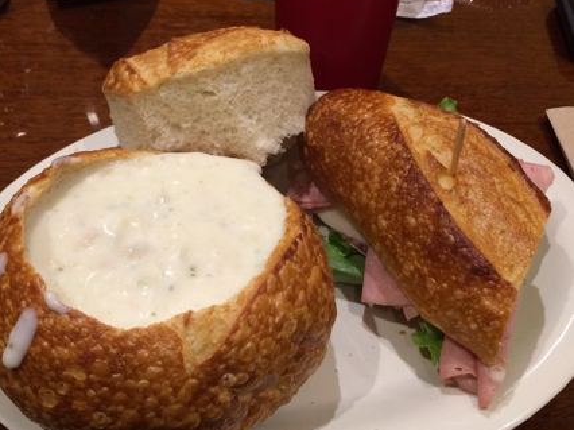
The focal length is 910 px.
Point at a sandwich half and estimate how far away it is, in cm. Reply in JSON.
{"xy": [431, 210], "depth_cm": 36.0}
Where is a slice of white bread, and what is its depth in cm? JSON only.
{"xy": [213, 95], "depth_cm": 38.2}
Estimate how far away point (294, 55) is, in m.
0.388
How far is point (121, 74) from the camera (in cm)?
38.6
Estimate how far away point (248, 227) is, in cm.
34.2
